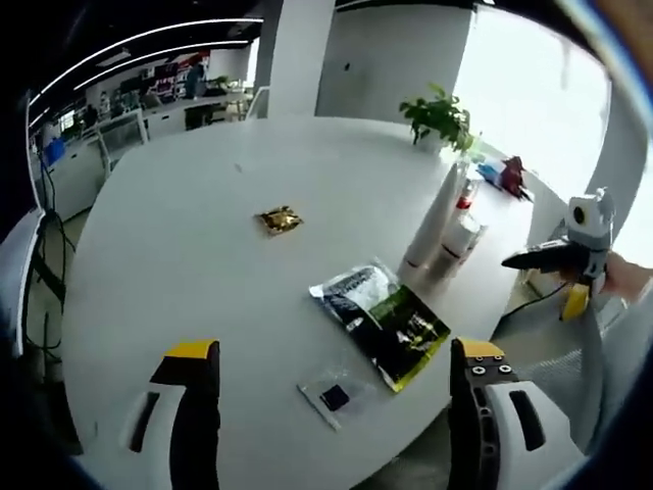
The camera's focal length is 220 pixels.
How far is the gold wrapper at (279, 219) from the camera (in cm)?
38.0
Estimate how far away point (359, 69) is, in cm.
237.3
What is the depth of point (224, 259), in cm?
27.7
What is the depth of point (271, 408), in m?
0.156
